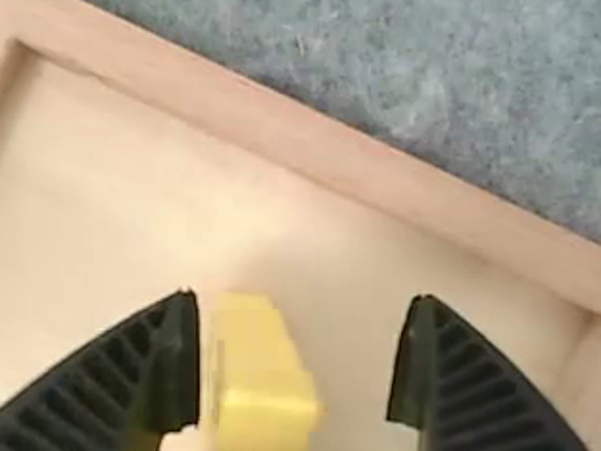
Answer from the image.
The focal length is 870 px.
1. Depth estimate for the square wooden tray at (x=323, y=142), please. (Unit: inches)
roughly 5.6 inches
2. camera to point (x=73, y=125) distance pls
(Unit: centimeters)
roughly 14.2 centimeters
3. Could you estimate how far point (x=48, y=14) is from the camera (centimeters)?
roughly 13.4 centimeters
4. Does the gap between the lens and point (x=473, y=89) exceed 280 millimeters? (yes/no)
no
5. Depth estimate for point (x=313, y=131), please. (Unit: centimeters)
roughly 14.1 centimeters
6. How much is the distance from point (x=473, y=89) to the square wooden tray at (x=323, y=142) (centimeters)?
roughly 2.8 centimeters
